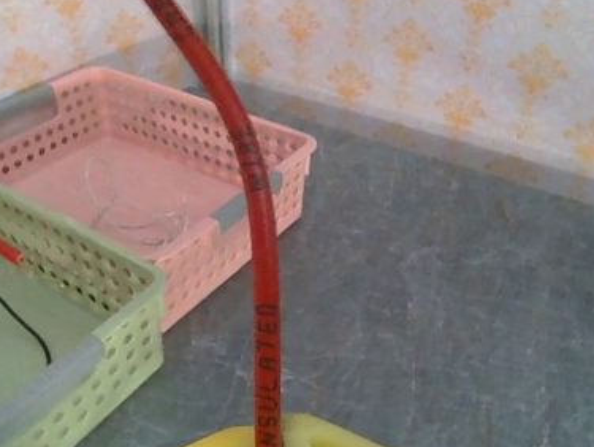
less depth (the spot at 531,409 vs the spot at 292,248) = spot at 531,409
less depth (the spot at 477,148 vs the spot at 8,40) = spot at 8,40
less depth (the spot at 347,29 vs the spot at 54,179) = spot at 54,179
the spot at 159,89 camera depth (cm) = 63
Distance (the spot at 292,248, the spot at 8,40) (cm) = 34
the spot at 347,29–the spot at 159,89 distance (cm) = 25
